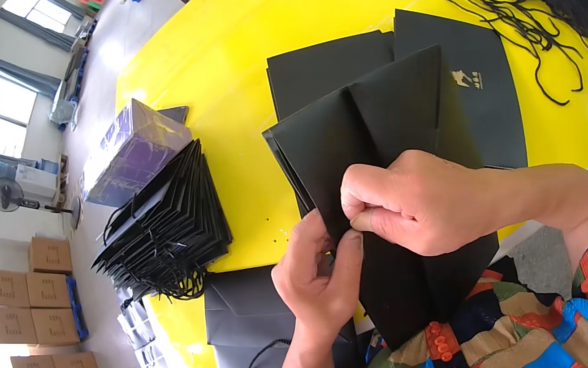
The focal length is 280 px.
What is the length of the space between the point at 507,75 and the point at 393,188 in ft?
1.324

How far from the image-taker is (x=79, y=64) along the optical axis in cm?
427.5

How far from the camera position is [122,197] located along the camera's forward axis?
578 mm

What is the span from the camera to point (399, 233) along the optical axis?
0.171 meters

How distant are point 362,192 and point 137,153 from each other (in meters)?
0.504

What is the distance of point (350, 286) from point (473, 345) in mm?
160

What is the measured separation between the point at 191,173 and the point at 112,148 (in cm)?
21.9

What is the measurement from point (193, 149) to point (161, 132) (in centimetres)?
9.7

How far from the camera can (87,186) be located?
51.2cm

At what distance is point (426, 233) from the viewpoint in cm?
15.6

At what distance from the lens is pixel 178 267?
1.537 feet

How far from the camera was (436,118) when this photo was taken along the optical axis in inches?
9.25

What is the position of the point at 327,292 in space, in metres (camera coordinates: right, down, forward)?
(0.025, 0.082, 0.196)

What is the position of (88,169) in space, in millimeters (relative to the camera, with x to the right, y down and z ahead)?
(-502, -38, 531)

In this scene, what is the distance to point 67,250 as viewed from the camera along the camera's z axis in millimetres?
2610

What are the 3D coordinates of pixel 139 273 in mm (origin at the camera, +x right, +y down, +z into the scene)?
(-316, 178, 474)

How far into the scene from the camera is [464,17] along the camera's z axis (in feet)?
1.286
